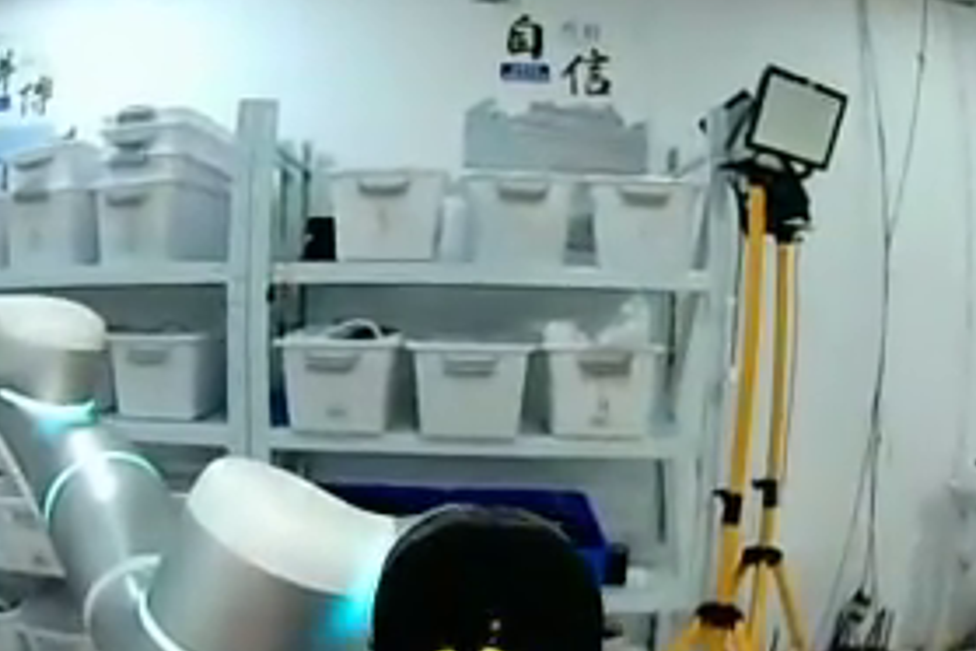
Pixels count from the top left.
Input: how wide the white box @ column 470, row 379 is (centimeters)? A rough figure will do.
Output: 25cm.
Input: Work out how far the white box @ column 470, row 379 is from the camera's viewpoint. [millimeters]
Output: 1726mm.
